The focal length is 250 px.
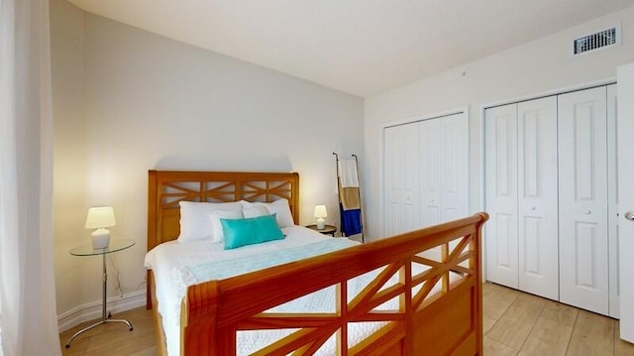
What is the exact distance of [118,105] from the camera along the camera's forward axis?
2.33m

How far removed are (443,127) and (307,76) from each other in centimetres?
193

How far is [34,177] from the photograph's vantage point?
139cm

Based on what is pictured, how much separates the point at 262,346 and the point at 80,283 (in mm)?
2245

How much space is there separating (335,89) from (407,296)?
3371 mm

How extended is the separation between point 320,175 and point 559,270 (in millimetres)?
2774

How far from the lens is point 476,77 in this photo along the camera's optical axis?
2.96 m

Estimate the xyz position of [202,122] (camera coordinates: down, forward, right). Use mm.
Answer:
(-605, 2777, -1249)

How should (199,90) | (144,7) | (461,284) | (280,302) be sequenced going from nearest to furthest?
(280,302) < (461,284) < (144,7) < (199,90)

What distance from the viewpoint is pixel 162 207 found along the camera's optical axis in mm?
2500

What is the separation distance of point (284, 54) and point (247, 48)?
41 cm

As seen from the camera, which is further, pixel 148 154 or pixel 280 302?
pixel 148 154

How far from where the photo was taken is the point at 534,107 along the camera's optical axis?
2.59 meters

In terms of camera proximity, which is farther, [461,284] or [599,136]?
[599,136]

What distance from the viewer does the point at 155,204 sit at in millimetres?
2441

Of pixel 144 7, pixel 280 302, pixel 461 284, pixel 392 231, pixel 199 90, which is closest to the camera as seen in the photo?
pixel 280 302

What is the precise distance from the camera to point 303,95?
3.58 m

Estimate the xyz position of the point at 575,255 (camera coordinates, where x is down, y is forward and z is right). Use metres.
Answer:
(0.71, 2.35, 2.39)

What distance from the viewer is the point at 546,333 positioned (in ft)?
6.50

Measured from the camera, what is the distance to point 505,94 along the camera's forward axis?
9.00ft

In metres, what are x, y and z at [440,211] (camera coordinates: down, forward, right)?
(0.44, 3.36, 1.63)

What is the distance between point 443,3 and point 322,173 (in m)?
2.37

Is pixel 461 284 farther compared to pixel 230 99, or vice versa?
pixel 230 99
